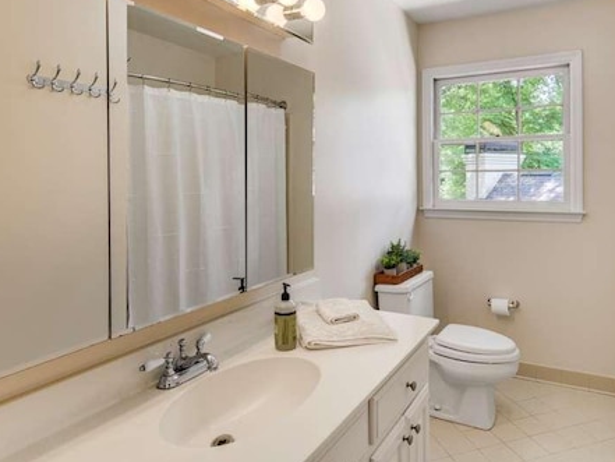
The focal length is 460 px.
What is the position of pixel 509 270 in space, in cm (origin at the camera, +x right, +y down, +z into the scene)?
(134, 26, 295)

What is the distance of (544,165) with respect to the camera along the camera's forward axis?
2.84 meters

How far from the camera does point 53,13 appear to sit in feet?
3.51

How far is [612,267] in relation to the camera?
2.62 metres

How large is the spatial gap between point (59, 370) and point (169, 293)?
0.35m

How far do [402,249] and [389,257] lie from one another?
0.14m

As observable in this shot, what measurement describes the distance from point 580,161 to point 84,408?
9.18ft

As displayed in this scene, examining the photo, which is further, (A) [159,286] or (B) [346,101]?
(B) [346,101]

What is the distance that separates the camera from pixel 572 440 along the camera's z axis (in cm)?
224

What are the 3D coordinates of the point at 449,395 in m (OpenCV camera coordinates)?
(0.79, 0.91, 2.50)

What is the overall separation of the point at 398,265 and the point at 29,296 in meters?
1.95

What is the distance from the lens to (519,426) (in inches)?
94.7

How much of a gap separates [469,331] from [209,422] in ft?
5.65

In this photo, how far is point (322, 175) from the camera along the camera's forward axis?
210 cm

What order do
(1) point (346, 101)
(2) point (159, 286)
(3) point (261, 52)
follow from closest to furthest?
1. (2) point (159, 286)
2. (3) point (261, 52)
3. (1) point (346, 101)

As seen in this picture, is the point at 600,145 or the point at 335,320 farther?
the point at 600,145

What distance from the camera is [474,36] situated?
297 cm

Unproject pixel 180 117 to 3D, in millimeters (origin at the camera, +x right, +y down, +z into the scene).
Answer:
(-366, -332, 1418)

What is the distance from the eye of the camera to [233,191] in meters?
1.62

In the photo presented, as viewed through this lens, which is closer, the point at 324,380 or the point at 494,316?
the point at 324,380

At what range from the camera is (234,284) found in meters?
1.62

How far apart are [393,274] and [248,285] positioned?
3.80 feet

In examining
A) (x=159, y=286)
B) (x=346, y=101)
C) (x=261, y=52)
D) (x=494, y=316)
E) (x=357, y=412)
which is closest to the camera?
(x=357, y=412)
